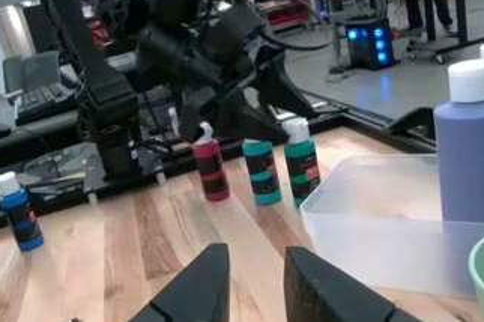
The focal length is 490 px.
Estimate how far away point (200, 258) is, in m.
0.098
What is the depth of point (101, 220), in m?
0.666
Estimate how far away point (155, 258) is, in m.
0.532
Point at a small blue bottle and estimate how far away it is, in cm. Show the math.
Position in the image: (17, 206)
Edge pixels: (4, 173), (31, 248)
Apparent size = √((31 - 4)² + (248 - 173)²) = 80 px
Real size ≈ 10.2 cm
Depth = focal length · real size / apparent size = 490 · 10.2 / 80 = 62.5 cm
